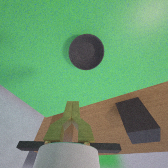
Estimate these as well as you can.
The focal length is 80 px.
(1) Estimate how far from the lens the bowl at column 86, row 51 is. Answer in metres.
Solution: approx. 0.283 metres
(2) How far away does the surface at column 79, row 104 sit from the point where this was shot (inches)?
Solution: approx. 18.4 inches
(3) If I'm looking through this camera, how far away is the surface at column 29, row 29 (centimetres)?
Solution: approx. 24.3 centimetres
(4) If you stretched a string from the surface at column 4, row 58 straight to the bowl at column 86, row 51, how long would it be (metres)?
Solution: approx. 0.334 metres
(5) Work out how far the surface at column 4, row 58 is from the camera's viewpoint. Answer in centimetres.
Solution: approx. 30.0 centimetres
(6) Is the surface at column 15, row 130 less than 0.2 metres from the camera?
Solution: nope
